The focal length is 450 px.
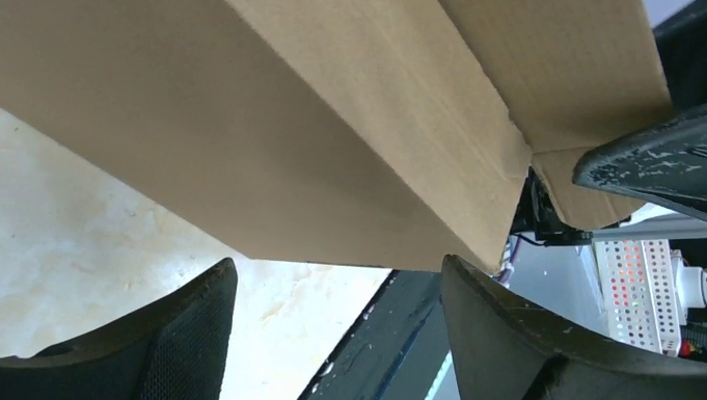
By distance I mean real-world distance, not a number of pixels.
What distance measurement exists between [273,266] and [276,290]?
1.7cm

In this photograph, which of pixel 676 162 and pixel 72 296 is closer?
pixel 676 162

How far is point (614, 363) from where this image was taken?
6.2cm

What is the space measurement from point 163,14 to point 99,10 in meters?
0.023

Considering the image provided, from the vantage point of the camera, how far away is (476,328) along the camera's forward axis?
110mm

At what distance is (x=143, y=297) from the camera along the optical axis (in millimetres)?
252

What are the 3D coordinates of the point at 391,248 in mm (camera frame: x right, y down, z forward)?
(16, 21, 192)

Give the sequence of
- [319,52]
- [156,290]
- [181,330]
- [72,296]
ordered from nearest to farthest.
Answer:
[181,330]
[319,52]
[72,296]
[156,290]

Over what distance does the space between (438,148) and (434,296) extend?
1.090 ft

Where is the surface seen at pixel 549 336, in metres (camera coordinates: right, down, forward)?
(0.036, 0.025, 0.083)

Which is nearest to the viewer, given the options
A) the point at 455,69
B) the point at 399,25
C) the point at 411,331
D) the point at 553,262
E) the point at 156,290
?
the point at 399,25

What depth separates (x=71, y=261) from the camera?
22.7 centimetres

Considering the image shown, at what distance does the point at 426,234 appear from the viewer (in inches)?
6.63

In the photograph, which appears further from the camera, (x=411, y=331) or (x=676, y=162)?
(x=411, y=331)

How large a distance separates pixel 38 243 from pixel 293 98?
0.576ft

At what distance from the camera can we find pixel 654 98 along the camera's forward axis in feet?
0.524

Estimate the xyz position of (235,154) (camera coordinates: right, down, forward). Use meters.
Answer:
(-0.044, -0.017, 0.167)

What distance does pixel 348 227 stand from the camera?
0.189m

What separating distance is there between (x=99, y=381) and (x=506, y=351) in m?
0.073

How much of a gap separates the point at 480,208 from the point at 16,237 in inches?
8.50

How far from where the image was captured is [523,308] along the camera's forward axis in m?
0.100

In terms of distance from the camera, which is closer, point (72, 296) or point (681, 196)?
point (681, 196)

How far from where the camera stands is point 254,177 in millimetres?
179
